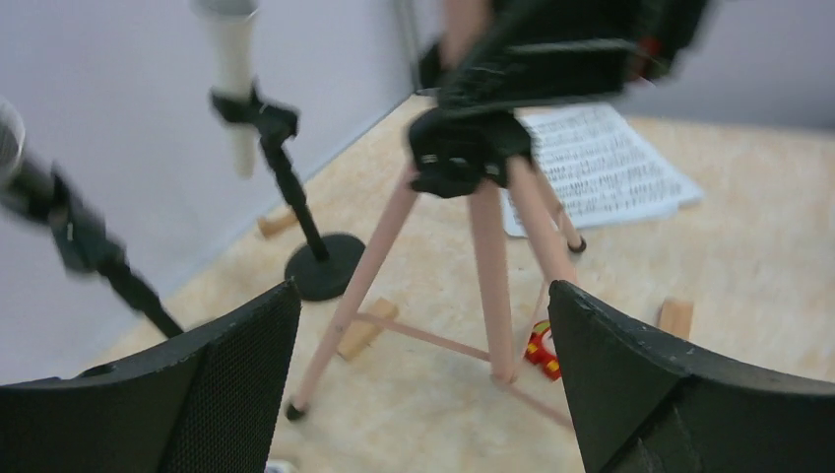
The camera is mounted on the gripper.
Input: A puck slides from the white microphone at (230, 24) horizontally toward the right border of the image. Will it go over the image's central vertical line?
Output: Yes
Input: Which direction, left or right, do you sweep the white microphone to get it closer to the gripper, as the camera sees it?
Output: Right
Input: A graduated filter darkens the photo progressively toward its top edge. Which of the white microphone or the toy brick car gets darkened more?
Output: The white microphone
